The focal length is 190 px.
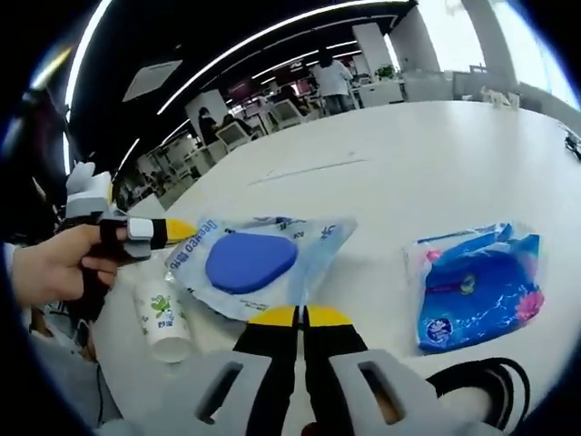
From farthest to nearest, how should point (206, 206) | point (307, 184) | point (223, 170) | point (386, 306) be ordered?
point (223, 170)
point (206, 206)
point (307, 184)
point (386, 306)

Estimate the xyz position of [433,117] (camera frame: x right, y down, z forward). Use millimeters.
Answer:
(418, -321, 420)

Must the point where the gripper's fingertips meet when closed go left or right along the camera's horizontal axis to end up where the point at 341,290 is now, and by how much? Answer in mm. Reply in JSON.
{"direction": "right", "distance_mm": 27}

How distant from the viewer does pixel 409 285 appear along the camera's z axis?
0.451 ft

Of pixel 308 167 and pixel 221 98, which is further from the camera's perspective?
pixel 221 98

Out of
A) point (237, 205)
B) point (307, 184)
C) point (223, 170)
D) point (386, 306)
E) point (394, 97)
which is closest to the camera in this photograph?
point (386, 306)

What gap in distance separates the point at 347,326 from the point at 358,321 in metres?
0.064

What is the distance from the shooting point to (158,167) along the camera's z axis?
4.264 m

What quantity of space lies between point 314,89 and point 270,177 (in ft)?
10.075

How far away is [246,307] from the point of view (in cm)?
13.3

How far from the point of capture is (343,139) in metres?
0.477

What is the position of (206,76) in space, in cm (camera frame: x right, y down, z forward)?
(-249.2, -389.1, 361.3)

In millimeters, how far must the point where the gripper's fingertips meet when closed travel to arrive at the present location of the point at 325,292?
42

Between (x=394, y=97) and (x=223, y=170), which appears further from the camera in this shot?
(x=394, y=97)

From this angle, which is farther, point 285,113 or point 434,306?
point 285,113

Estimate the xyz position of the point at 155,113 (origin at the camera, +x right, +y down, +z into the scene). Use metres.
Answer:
(-3.924, -2.957, 3.502)

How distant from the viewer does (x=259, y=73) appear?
12.946 ft

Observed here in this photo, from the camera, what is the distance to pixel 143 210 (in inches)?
62.37

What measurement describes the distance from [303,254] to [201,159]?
4424mm

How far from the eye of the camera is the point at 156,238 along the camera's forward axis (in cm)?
16.9

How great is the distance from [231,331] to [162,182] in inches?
232.11

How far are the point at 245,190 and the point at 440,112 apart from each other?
0.694 metres

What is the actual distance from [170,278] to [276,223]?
23.7 centimetres

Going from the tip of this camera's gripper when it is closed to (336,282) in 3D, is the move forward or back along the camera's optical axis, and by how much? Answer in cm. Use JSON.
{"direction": "forward", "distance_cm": 4.3}

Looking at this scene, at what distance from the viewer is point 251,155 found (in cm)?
72.0

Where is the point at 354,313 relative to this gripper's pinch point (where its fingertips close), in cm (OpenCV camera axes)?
(3.4, 2.1, 1.3)

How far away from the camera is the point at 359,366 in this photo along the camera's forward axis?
5.3 centimetres
